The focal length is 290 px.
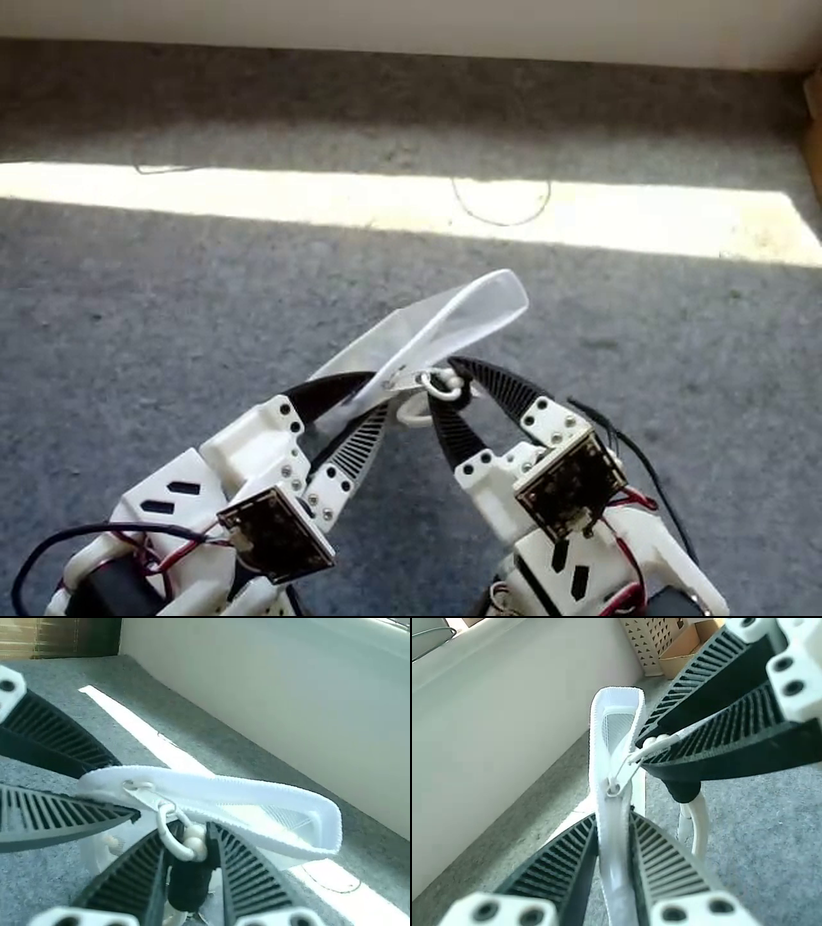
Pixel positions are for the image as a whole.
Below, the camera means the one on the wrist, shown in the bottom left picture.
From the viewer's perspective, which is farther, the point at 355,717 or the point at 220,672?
the point at 220,672

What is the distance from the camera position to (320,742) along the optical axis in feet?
1.669

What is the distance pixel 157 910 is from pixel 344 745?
472 millimetres

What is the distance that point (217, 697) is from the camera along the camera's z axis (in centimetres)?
61.6

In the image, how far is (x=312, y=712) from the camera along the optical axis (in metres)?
0.499

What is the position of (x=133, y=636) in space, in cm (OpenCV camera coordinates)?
(-19.3, -33.8, 72.1)

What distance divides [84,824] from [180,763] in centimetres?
35.9

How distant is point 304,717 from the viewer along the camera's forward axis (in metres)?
0.512

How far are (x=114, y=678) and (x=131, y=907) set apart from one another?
2.170ft

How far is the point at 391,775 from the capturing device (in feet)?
1.493

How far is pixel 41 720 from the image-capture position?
0.117m

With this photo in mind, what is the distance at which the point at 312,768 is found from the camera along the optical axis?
1.746 feet

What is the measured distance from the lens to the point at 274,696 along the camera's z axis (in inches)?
20.99

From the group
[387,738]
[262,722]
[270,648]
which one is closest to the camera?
[387,738]

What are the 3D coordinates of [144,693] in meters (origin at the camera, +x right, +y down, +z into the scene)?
(-0.149, -0.174, 0.639)

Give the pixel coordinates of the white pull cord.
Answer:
(182, 839)

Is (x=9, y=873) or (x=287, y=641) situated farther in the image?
(x=287, y=641)

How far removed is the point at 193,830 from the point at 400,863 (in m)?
0.420
